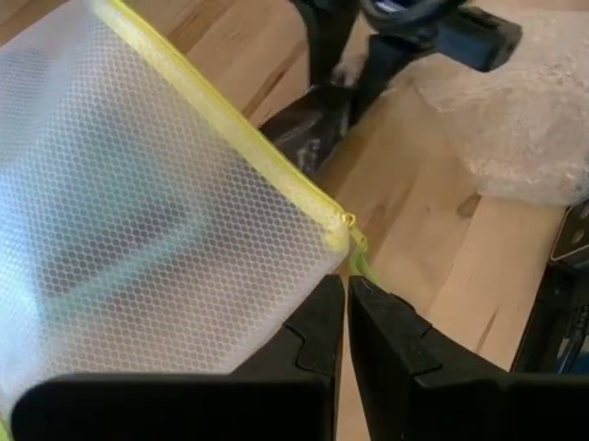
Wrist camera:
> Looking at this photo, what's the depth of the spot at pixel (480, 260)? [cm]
26.0 centimetres or so.
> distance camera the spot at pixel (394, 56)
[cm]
Roughly 25.0 centimetres.
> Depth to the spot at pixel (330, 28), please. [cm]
Close to 28.3 centimetres.
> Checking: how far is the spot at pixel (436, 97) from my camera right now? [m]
The spot at pixel (436, 97) sits about 0.314 metres away.
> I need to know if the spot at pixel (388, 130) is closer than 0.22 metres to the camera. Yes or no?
no
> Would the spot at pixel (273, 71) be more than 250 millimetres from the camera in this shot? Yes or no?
yes
